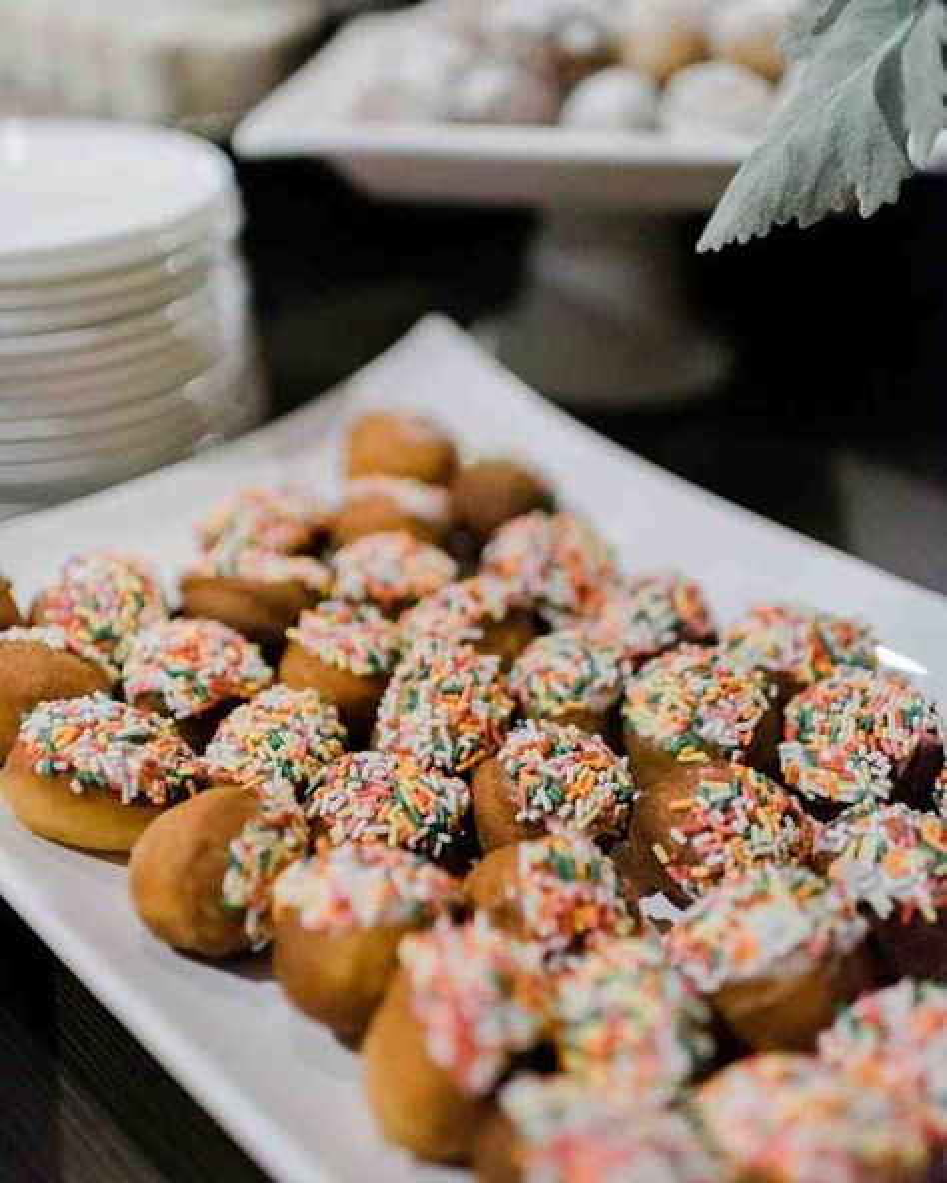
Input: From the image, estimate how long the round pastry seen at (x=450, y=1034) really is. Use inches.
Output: ~1.8 inches
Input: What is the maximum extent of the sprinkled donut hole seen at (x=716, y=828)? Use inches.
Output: ~1.5 inches
